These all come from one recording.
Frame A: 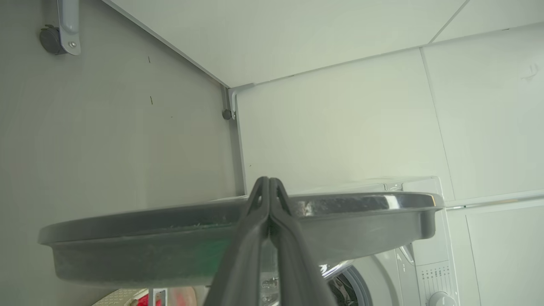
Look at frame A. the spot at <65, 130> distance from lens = 0.49 metres
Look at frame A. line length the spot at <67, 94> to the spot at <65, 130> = 0.10 metres
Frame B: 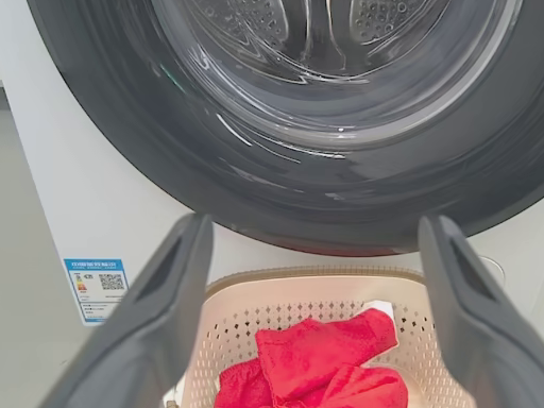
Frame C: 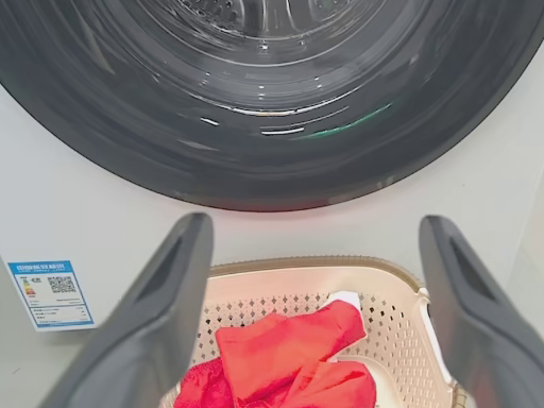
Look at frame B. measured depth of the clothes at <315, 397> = 0.50 metres
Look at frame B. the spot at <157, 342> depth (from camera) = 0.08 metres
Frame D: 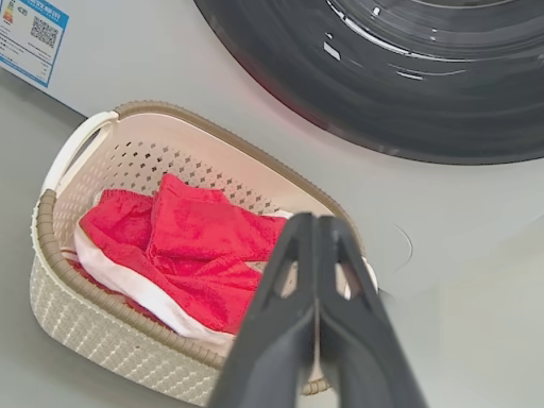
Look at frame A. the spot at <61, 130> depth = 0.48 metres
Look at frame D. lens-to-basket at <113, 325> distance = 0.39 metres
